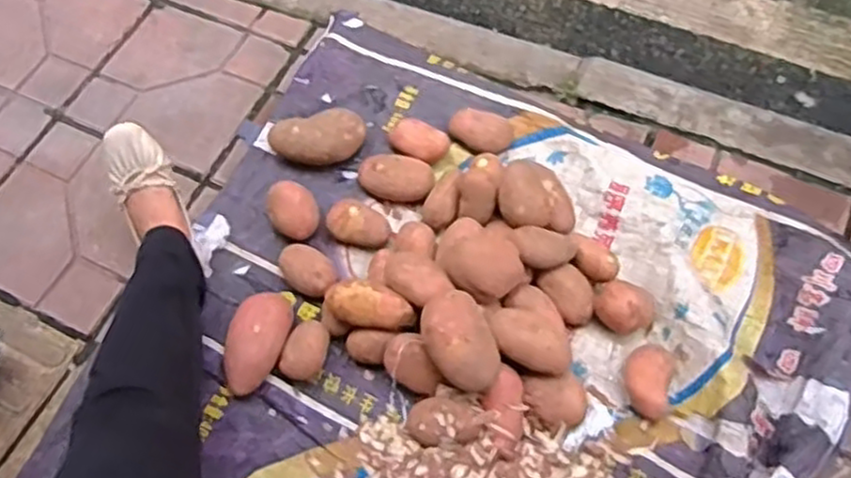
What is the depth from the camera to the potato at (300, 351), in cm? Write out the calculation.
Opposite edges: (318, 320), (294, 383)
Physical size across the line of sight ~ 9.1 cm
Size in the image = sqrt((318 - 294)**2 + (383 - 320)**2) = 67 px
Focal length ~ 730 px
Depth = focal length * physical size / size in the image = 730 * 9.1 / 67 = 99.1 cm
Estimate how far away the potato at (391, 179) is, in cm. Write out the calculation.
Opposite edges: (357, 171), (433, 186)
Physical size across the line of sight ~ 11.8 cm
Size in the image = sqrt((433 - 357)**2 + (186 - 171)**2) = 77 px
Depth = focal length * physical size / size in the image = 730 * 11.8 / 77 = 111.9 cm
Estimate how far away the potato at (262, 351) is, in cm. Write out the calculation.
Opposite edges: (280, 292), (235, 397)
Physical size across the line of sight ~ 15.7 cm
Size in the image = sqrt((280 - 235)**2 + (397 - 292)**2) = 114 px
Depth = focal length * physical size / size in the image = 730 * 15.7 / 114 = 100.5 cm
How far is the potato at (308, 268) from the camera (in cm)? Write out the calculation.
Opposite edges: (281, 251), (330, 288)
Physical size across the line of sight ~ 8.9 cm
Size in the image = sqrt((330 - 281)**2 + (288 - 251)**2) = 61 px
Depth = focal length * physical size / size in the image = 730 * 8.9 / 61 = 106.5 cm
